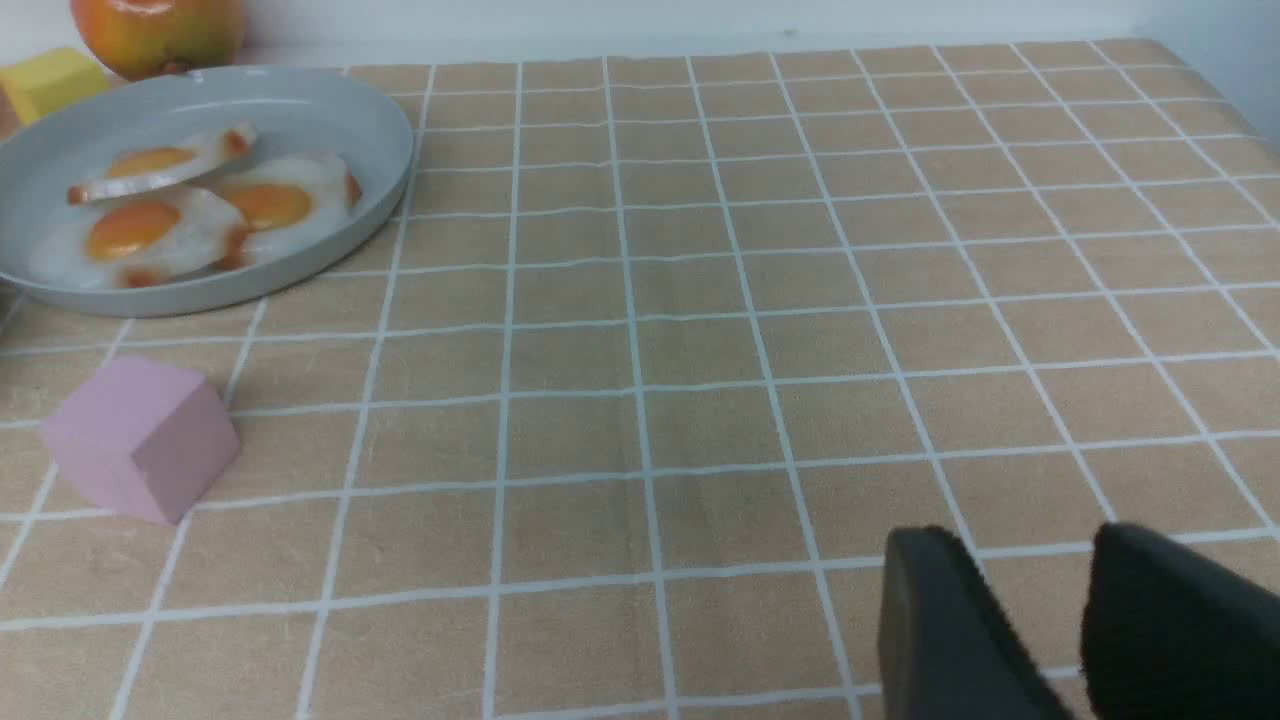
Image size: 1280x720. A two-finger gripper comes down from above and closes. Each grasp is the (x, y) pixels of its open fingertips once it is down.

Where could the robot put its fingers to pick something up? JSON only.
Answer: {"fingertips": [[47, 485], [258, 445]]}

